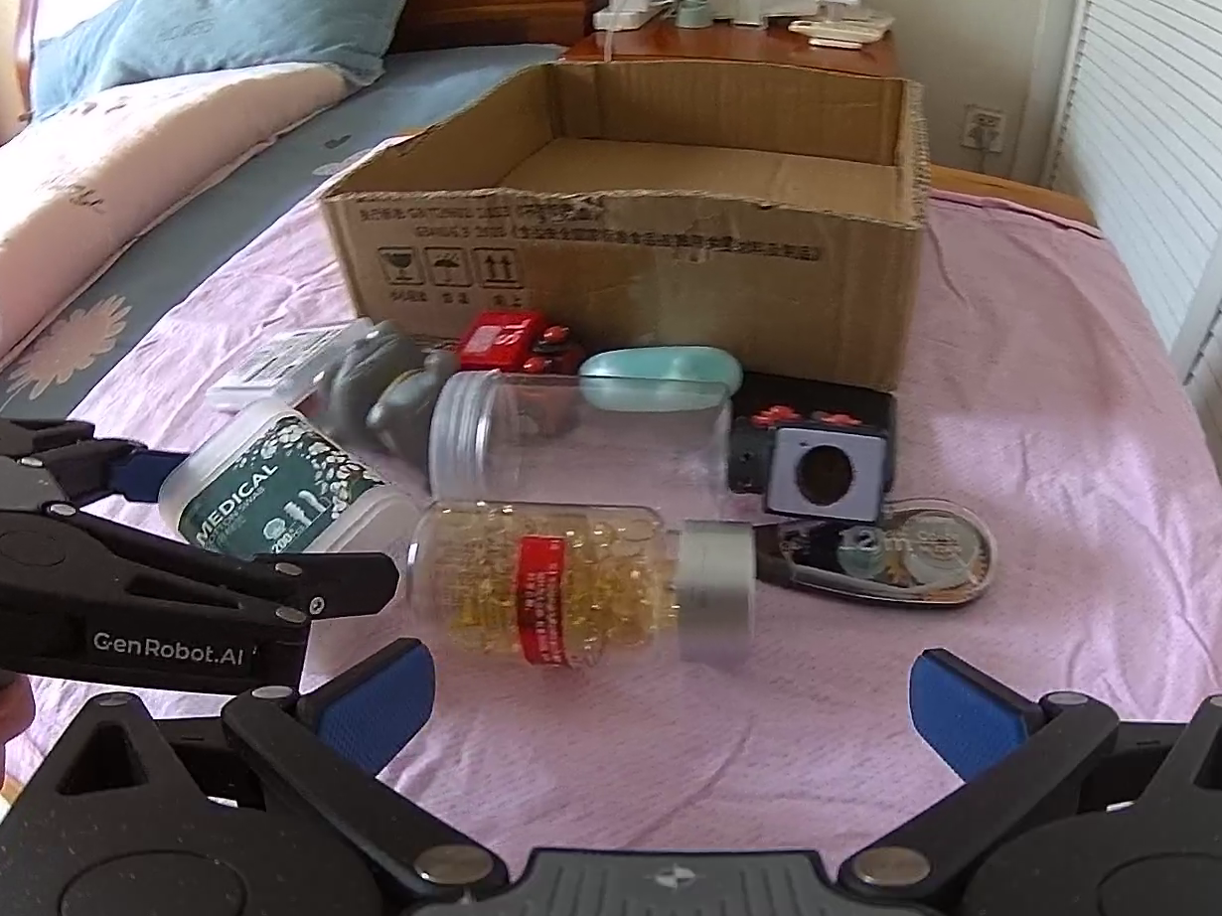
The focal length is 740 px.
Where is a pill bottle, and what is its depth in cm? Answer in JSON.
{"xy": [503, 579], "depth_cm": 18.6}
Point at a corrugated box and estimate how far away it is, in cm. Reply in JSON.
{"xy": [746, 208], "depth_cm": 24.3}
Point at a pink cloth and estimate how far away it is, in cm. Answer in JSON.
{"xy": [1044, 409], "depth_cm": 28.7}
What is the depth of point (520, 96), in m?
0.43
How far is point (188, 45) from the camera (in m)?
0.87
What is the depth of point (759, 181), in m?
0.42
